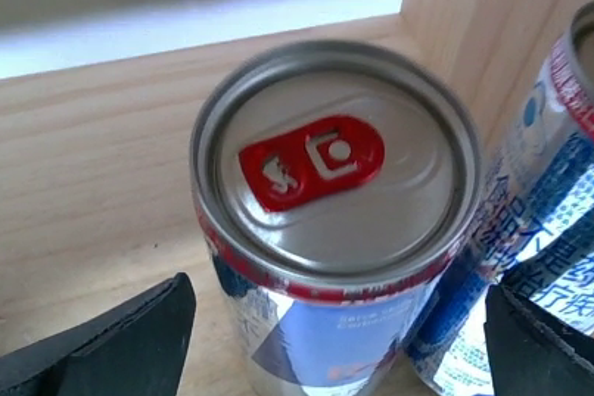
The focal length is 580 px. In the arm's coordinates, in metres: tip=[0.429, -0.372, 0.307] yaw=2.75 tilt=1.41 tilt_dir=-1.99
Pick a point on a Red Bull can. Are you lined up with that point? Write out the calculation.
Red Bull can: pixel (335, 215)
Spot straight below the gripper: (337, 296)
Gap right in the image: about -0.006 m
Gap up in the image: about -0.009 m, after correcting for the viewing angle (in raw pixels, the point is above the landing spot)
Image right, in the arm's axes = (cos(yaw), sin(yaw)) = (cos(2.75), sin(2.75)) = (-0.924, 0.382)
Image up, in the arm's axes = (-sin(yaw), cos(yaw)) = (-0.382, -0.924)
Move = gap right * image right + gap up * image up = -0.006 * (-0.924, 0.382) + (-0.009) * (-0.382, -0.924) = (0.009, 0.006) m
New position = tip + move = (0.429, -0.372) + (0.009, 0.006) = (0.438, -0.366) m
Length of the move = sqrt(0.009^2 + 0.006^2) = 0.011 m
Lined up (within 0.02 m)? 0.011 < 0.02, so yes
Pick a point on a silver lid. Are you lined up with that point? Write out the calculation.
Silver lid: pixel (370, 234)
Spot straight below the gripper: (337, 296)
Gap right in the image: about 0.001 m
Gap up in the image: about -0.012 m, after correcting for the viewing angle (in raw pixels, the point is above the landing spot)
Image right, in the arm's axes = (cos(yaw), sin(yaw)) = (cos(2.75), sin(2.75)) = (-0.924, 0.382)
Image up, in the arm's axes = (-sin(yaw), cos(yaw)) = (-0.382, -0.924)
Move = gap right * image right + gap up * image up = 0.001 * (-0.924, 0.382) + (-0.012) * (-0.382, -0.924) = (0.004, 0.011) m
New position = tip + move = (0.429, -0.372) + (0.004, 0.011) = (0.433, -0.361) m
Length of the move = sqrt(0.004^2 + 0.011^2) = 0.012 m
Lined up (within 0.02 m)? 0.012 < 0.02, so yes
